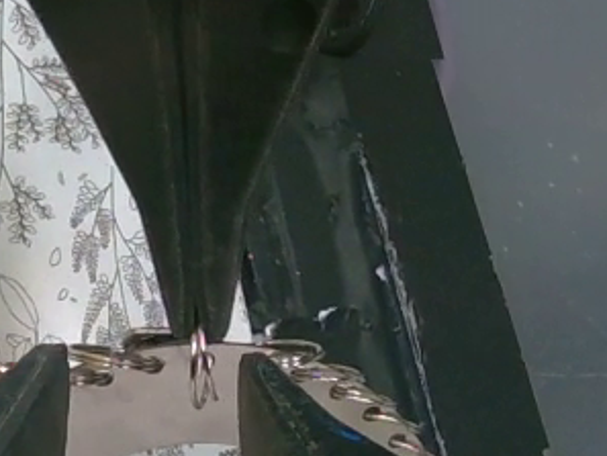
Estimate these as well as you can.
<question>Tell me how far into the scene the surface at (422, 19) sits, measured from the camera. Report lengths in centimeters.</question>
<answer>approx. 39.5 centimeters</answer>
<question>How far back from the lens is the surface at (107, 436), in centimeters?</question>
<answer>approx. 17.7 centimeters</answer>
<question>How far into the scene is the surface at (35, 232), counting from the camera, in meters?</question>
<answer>approx. 0.260 meters</answer>
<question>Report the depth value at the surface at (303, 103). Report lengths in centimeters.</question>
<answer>approx. 34.1 centimeters</answer>
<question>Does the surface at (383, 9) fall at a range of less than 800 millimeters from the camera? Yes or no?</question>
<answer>yes</answer>
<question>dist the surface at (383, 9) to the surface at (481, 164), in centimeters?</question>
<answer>approx. 8.3 centimeters</answer>
